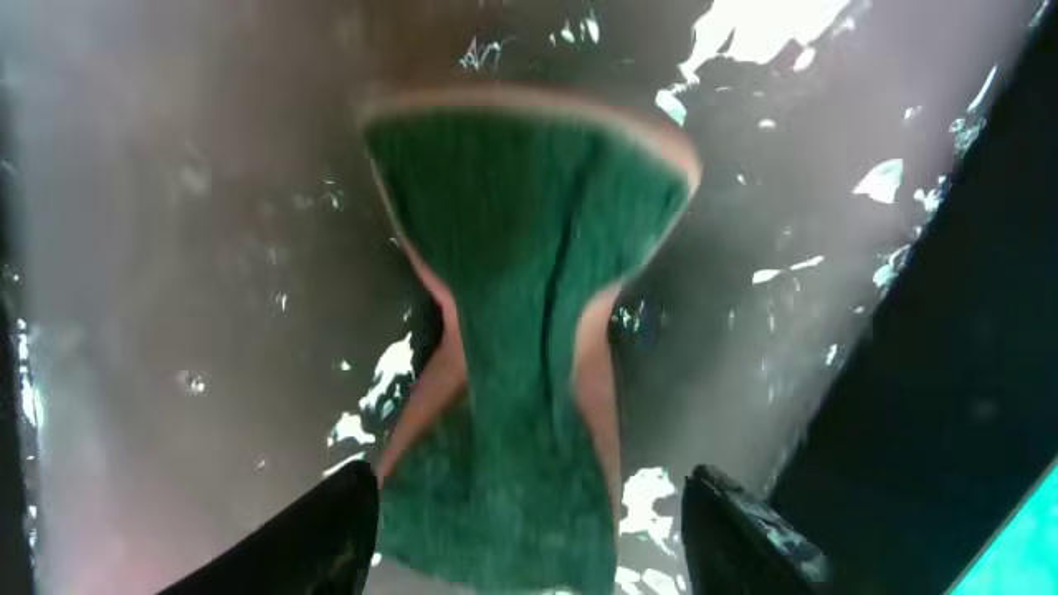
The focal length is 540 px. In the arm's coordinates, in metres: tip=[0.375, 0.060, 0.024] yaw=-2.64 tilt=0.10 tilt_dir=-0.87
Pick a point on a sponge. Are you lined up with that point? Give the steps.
Sponge: at (538, 197)
Going straight down, the gripper lands at: (526, 489)
Gap right in the image ~ 0.001 m
Gap up in the image ~ 0.051 m
Image right, in the arm's axes = (cos(yaw), sin(yaw)) = (cos(-2.64), sin(-2.64)) = (-0.877, -0.481)
Image up, in the arm's axes = (-sin(yaw), cos(yaw)) = (0.481, -0.877)
Move = gap right * image right + gap up * image up = 0.001 * (-0.877, -0.481) + 0.051 * (0.481, -0.877) = (0.024, -0.045) m
New position = tip + move = (0.375, 0.060) + (0.024, -0.045) = (0.399, 0.015) m
Distance to move = sqrt(0.024**2 + (-0.045)**2) = 0.051 m
Lined up (within 0.02 m)? 0.051 >= 0.02, so no
